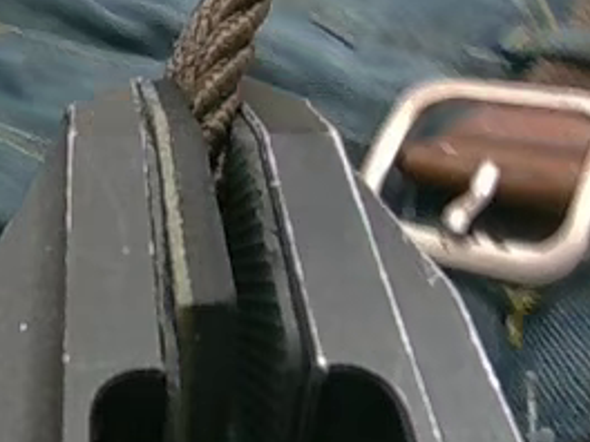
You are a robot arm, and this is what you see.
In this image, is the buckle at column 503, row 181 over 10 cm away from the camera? yes
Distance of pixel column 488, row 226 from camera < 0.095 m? no
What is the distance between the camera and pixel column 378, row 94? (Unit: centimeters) 24.0 cm
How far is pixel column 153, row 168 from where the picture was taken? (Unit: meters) 0.073 m
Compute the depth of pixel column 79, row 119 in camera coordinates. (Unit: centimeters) 7.6 cm
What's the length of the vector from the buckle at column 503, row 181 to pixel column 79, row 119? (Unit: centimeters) 13.6 cm
